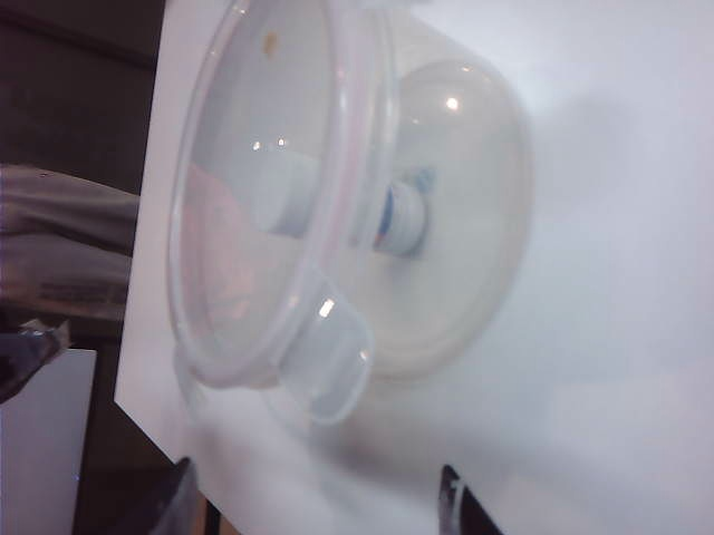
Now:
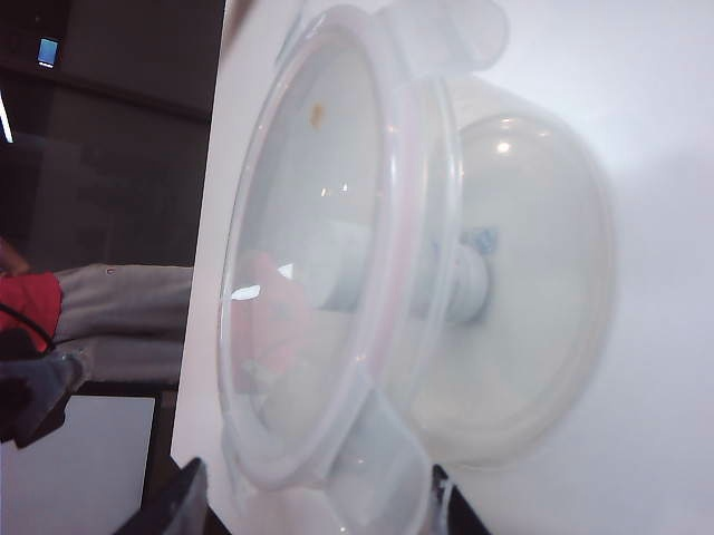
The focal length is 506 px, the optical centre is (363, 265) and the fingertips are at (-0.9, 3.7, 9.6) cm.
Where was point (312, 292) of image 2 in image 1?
[262, 215]
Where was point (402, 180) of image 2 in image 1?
[350, 108]
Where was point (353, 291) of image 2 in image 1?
[300, 216]
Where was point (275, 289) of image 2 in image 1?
[227, 210]
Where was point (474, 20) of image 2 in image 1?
out of view
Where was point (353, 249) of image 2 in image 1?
[301, 175]
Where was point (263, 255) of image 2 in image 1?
[214, 181]
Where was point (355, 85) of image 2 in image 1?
[307, 18]
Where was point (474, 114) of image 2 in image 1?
[419, 60]
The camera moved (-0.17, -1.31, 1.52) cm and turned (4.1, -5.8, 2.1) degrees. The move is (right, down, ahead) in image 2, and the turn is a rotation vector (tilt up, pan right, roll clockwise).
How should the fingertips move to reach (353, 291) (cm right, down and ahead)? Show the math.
Match in image 1: (300, 216)
Lens distortion: small
With the camera's turn undone = (300, 216) rotated by (-4.1, 5.8, -2.1) degrees = (351, 254)
Shift in y = 254 - 291 = -37 px
Pixels from centre = 254 - 265 = -11 px
Depth = (focal length * move down - pixels from centre * move ahead) / shift = (506 * (-1.31) - (-11) * 1.52) / (-37) = (-662.86 - (-16.72)) / (-37) = -646.14 / (-37) = 17.5 cm
Right of the camera = (x - centre x) * depth / focal length = (353 - 363) * 17.5 / 506 = -0.3 cm
Down from the camera = (y - centre y) * depth / focal length = (291 - 265) * 17.5 / 506 = 0.9 cm
Offset = (right, down, depth) - fingertips = (-0.3, 0.9, 17.5) - (-0.9, 3.7, 9.6) = (0.6, -2.8, 7.9) cm
Between the fingers? no
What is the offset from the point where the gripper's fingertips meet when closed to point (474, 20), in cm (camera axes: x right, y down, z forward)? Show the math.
Match in image 1: out of view, so can't triangulate
Depth ≈ 23.1 cm
Right of the camera = (x - centre x) * depth / focal length = (474 - 363) * 23.1 / 506 = 5.1 cm
Down from the camera = (y - centre y) * depth / focal length = (20 - 265) * 23.1 / 506 = -11.2 cm
Offset = (right, down, depth) - fingertips = (5.1, -11.2, 23.1) - (-0.9, 3.7, 9.6) = (6.0, -14.9, 13.5) cm
Between the fingers? no
